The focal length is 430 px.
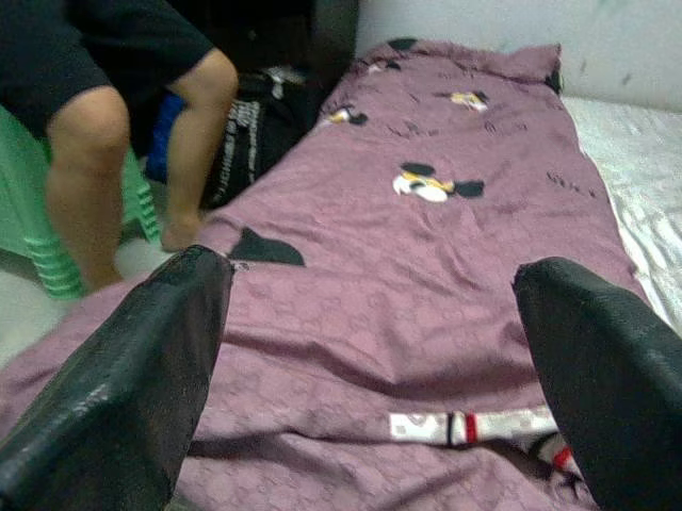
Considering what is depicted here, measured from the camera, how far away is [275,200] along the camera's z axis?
1.849ft

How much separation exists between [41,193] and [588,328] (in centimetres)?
103.3

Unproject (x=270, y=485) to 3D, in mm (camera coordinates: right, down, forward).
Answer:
(-41, 134, 250)

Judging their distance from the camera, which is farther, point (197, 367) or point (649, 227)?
point (649, 227)

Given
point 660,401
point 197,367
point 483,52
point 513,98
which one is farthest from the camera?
point 483,52

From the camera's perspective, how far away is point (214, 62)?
2.985ft

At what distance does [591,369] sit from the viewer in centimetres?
7.3

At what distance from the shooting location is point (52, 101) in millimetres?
651

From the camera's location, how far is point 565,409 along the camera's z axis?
84 mm

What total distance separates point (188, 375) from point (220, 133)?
0.998m

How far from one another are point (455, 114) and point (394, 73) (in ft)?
0.969

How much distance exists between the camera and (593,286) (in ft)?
0.251

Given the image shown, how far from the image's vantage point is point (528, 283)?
3.84 inches

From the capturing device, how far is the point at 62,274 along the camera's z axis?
3.103 ft

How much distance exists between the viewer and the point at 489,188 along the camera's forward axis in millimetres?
633

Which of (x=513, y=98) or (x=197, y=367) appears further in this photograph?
(x=513, y=98)

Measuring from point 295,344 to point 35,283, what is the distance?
996 millimetres

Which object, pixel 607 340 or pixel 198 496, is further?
pixel 198 496

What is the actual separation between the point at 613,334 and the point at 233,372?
0.250 m

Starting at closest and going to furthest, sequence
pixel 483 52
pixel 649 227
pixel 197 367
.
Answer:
pixel 197 367 → pixel 649 227 → pixel 483 52

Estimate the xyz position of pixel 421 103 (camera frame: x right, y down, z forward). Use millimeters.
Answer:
(177, -328, 945)

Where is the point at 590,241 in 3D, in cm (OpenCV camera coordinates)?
(30.9, -1.5, 53.3)

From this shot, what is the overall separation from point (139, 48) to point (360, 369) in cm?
84.7
